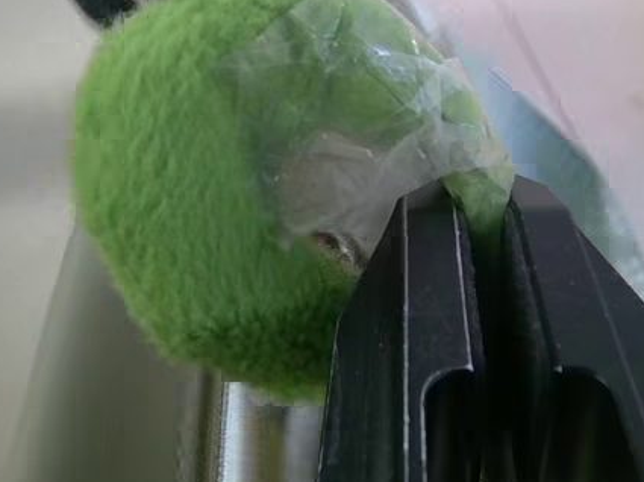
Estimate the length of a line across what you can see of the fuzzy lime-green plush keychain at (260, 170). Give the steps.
True span ≈ 5.8 cm
Endpoints: (125, 302), (411, 24)
Span in the image = sqrt((411 - 125)^2 + (302 - 24)^2) = 399 px
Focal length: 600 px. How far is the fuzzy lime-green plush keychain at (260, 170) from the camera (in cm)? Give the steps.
Depth = focal length * true span / span in the image = 600 * 5.8 / 399 = 8.7 cm
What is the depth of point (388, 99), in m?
0.09
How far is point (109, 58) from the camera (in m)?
0.08
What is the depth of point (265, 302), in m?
0.08
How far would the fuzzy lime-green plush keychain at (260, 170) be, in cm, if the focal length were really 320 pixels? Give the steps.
Depth = focal length * true span / span in the image = 320 * 5.8 / 399 = 4.7 cm
